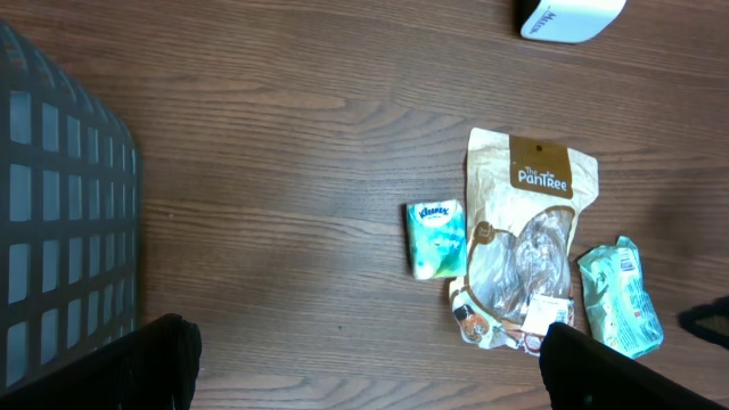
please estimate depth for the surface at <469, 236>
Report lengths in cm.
38.0
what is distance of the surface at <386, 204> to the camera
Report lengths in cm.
38.6
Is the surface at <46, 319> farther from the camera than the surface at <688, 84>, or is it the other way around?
surface at <688, 84>
